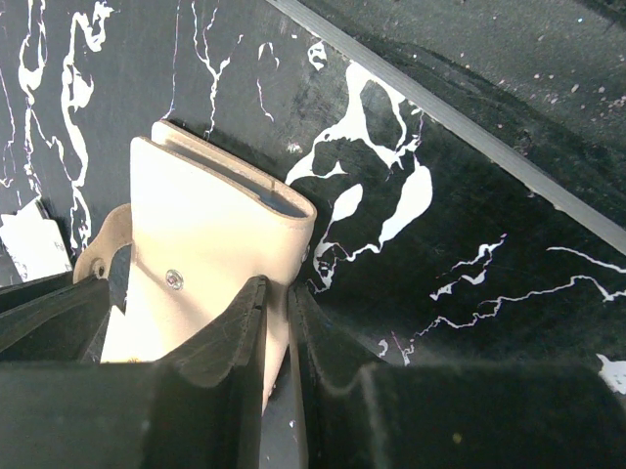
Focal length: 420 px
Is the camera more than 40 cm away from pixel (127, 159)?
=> no
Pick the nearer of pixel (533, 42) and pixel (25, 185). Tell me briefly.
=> Closer: pixel (533, 42)
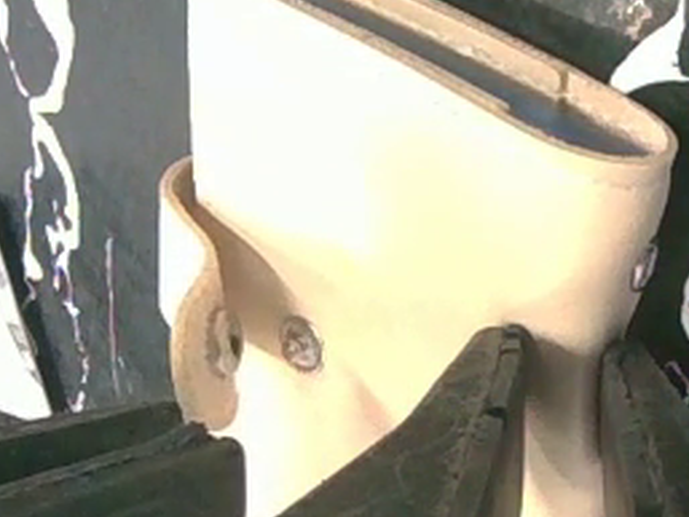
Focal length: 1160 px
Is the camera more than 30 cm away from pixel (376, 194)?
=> no
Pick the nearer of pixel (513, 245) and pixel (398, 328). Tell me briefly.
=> Closer: pixel (513, 245)
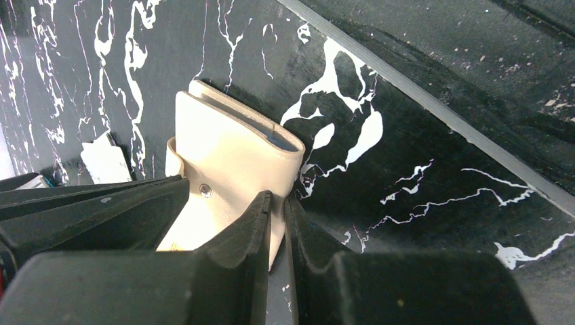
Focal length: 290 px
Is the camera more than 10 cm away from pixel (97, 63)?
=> yes
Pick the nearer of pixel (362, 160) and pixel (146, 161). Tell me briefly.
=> Closer: pixel (362, 160)
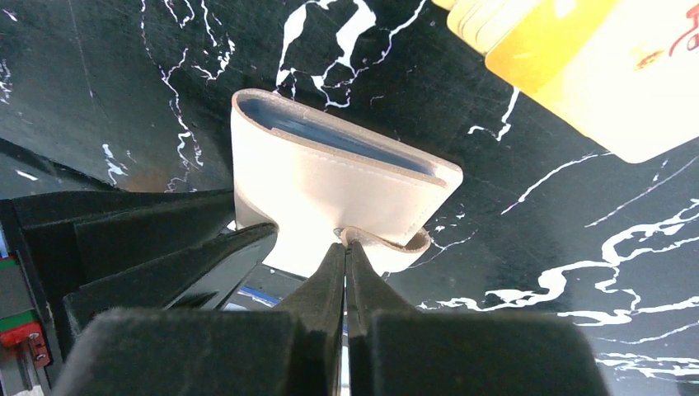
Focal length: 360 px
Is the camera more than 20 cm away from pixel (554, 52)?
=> no
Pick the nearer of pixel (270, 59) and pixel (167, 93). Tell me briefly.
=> Closer: pixel (270, 59)
